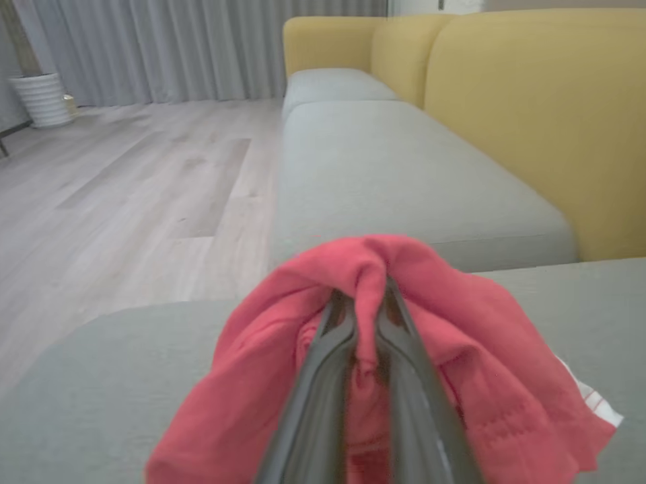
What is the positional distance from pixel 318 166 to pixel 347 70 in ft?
6.08

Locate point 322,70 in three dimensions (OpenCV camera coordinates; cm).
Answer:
(0.3, -117.0, 230.2)

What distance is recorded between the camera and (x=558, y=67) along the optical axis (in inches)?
24.82

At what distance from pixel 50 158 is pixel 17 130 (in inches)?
37.82

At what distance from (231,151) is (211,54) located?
1752 mm

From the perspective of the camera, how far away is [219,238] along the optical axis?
3.943 feet

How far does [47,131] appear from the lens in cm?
263.2

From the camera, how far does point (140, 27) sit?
10.063ft

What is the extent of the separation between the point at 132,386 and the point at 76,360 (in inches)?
3.56

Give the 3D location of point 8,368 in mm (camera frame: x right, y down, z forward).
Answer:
(-716, 290, 788)

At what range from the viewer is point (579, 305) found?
12.74 inches

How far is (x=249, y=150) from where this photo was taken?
2.03 metres

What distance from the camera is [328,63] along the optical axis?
2.49 meters

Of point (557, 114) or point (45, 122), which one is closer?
point (557, 114)

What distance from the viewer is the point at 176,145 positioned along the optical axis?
7.088 feet

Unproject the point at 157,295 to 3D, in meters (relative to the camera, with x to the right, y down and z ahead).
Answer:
(-0.460, 0.151, 0.969)

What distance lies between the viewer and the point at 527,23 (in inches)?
30.20

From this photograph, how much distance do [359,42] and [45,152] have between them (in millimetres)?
2147

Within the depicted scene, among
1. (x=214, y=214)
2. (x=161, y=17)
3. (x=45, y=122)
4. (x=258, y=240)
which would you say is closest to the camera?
(x=258, y=240)

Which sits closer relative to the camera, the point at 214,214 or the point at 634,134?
the point at 634,134

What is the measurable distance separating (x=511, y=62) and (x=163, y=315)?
0.94 metres

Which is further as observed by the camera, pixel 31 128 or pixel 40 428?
pixel 31 128

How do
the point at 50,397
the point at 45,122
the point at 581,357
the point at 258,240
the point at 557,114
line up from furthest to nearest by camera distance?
the point at 45,122
the point at 258,240
the point at 557,114
the point at 50,397
the point at 581,357
